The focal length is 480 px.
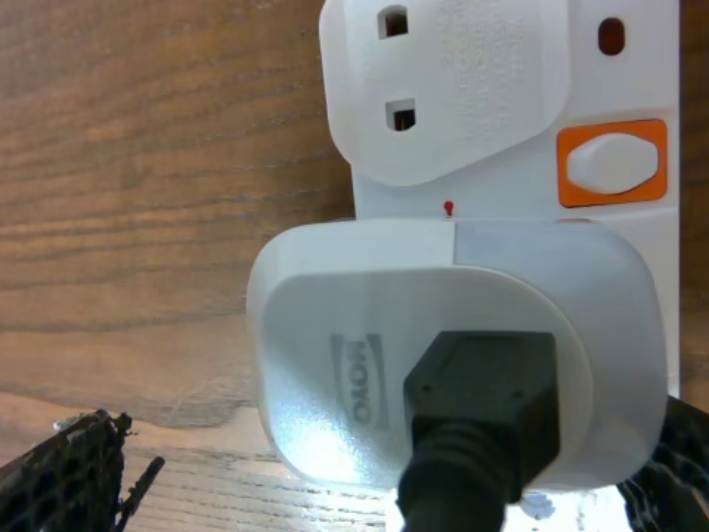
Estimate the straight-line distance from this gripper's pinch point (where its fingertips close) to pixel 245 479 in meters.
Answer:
0.085

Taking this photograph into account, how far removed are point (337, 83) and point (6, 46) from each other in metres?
0.136

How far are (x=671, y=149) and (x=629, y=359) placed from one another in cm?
4.9

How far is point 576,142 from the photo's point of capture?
0.301 ft

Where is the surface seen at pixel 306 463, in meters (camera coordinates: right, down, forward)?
(-0.009, 0.036, 0.088)

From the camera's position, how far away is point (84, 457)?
8.3cm

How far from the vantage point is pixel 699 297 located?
113 millimetres

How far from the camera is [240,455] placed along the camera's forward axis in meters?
0.161

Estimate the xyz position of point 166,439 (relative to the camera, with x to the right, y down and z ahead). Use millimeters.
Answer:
(-68, 62, 170)

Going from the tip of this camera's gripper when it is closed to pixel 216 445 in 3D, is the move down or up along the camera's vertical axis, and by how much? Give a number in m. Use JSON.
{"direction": "down", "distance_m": 0.027}

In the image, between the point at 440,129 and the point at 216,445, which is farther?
the point at 216,445

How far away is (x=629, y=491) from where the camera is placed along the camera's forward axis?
0.087 meters

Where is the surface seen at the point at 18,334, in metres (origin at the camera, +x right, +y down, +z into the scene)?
(-0.131, 0.027, 0.183)

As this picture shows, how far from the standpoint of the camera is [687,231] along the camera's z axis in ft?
0.365

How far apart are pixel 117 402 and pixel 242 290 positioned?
7.2 centimetres

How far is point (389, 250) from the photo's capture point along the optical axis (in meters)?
0.075

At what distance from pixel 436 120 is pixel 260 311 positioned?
2.00 inches

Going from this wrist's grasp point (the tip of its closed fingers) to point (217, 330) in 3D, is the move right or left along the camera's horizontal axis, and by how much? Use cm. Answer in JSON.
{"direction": "left", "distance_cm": 4.2}

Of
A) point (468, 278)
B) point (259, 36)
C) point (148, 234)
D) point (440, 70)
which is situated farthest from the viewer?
point (148, 234)

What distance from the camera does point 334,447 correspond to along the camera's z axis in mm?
83

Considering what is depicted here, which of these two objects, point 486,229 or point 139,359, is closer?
point 486,229

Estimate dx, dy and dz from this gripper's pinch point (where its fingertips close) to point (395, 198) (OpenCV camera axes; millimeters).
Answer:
(11, -49, 9)

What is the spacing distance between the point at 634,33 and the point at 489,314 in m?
0.062

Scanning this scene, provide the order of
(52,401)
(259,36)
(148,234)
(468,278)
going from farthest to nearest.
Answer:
(52,401) > (148,234) > (259,36) > (468,278)

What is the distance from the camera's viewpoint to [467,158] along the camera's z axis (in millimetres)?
96

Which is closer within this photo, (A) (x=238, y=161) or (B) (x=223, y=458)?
(A) (x=238, y=161)

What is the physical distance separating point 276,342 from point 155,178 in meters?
0.095
